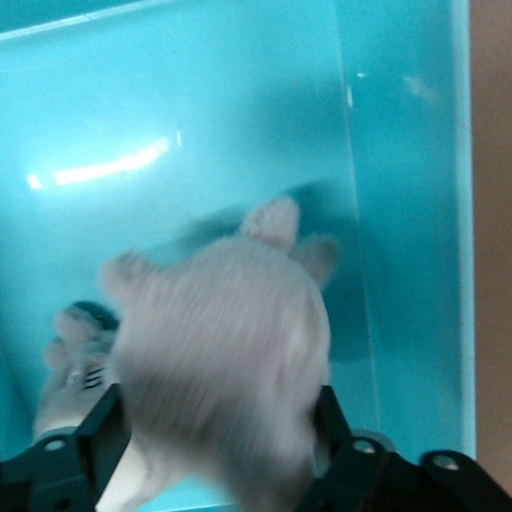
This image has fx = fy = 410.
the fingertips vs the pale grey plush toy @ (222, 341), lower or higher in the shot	lower
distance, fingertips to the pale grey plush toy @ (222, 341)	1.6 inches
